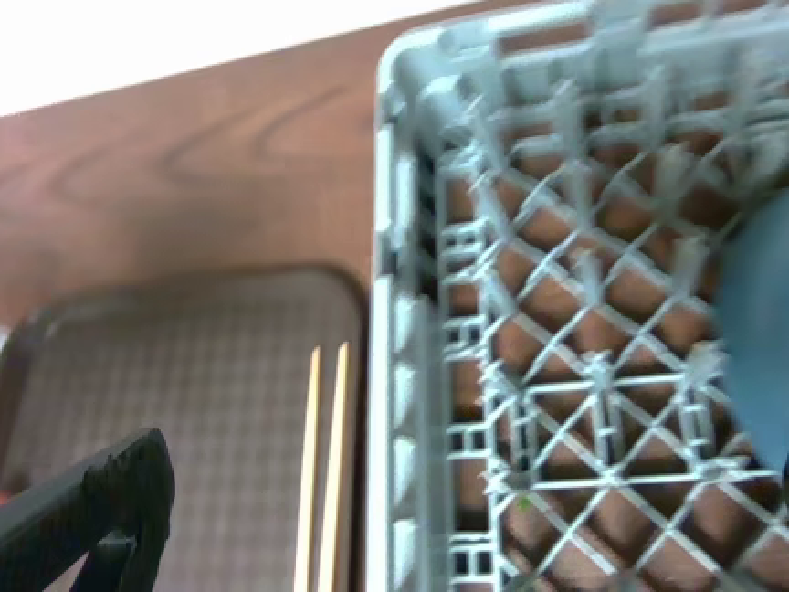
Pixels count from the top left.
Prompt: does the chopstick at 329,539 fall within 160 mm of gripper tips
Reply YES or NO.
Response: NO

